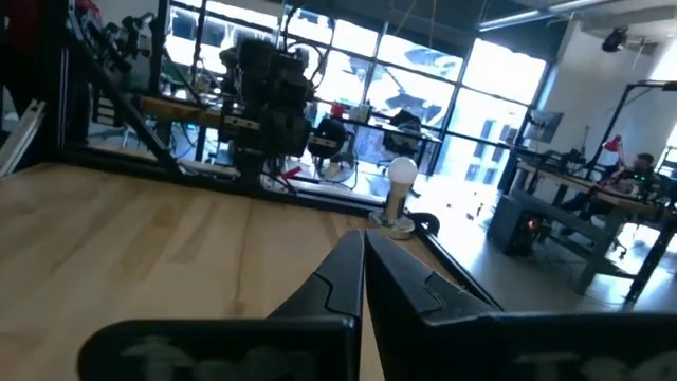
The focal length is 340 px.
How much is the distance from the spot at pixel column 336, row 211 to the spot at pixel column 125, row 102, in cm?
Roughly 45.5cm
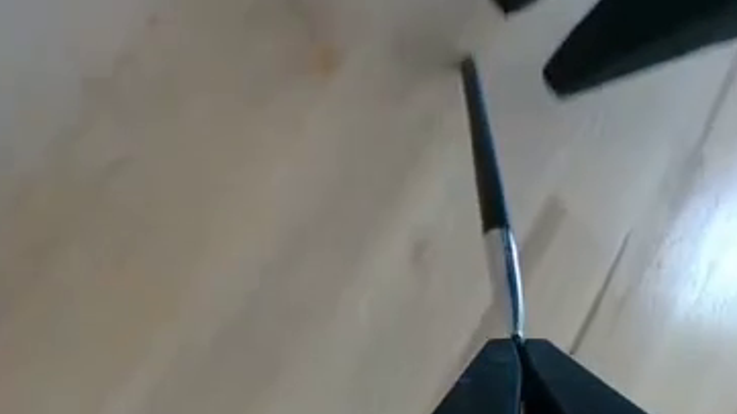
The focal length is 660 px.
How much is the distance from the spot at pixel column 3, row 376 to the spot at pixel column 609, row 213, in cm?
Roughly 20.0cm
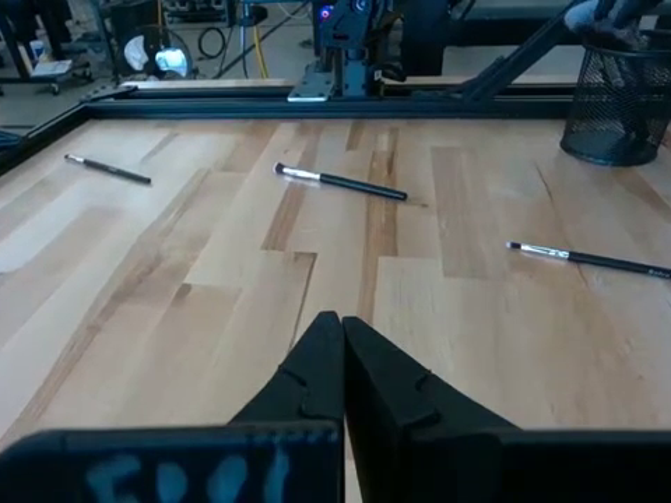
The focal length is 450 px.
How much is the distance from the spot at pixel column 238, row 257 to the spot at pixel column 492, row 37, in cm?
Roughly 68.4cm
